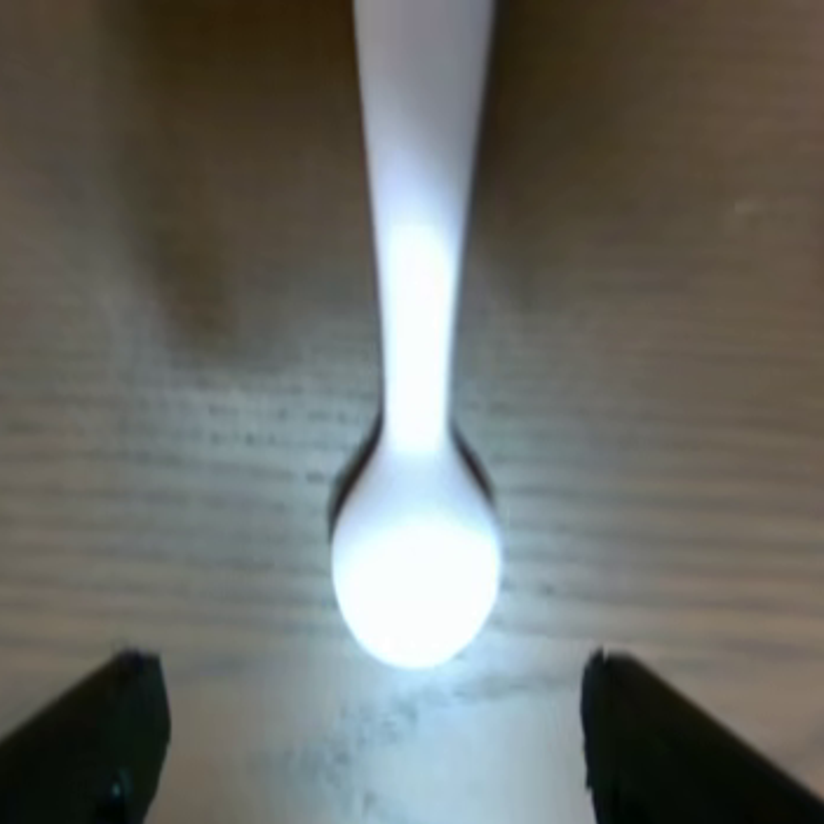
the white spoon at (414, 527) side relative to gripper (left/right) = right
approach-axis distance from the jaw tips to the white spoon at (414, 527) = 2.0 inches
